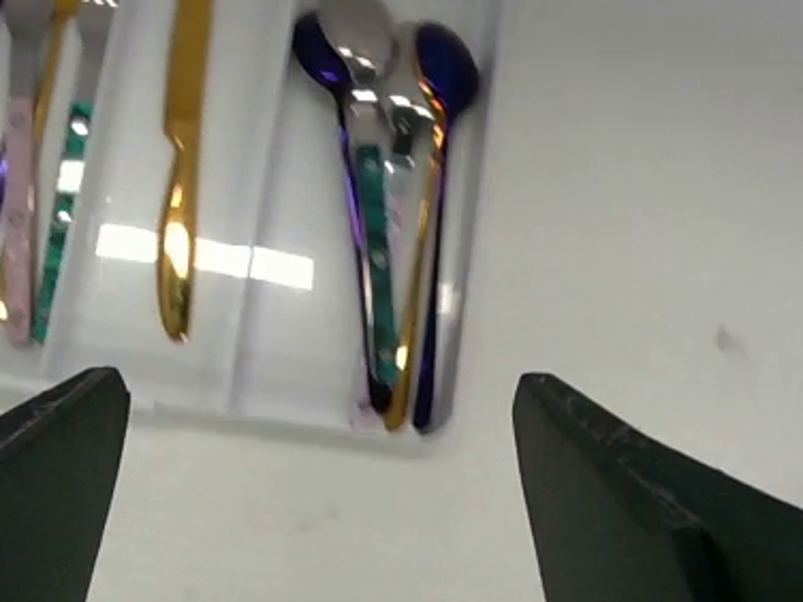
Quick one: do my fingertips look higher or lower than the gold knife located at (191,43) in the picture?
lower
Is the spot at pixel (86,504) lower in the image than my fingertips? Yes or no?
yes
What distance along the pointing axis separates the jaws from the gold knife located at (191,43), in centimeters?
27.5 cm
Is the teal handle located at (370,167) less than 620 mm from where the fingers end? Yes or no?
yes
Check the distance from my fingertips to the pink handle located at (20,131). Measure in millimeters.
298 mm
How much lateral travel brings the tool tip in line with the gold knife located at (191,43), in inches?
left by 3.0 in
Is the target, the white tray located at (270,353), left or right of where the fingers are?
left
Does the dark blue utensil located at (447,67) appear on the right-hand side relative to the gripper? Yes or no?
yes
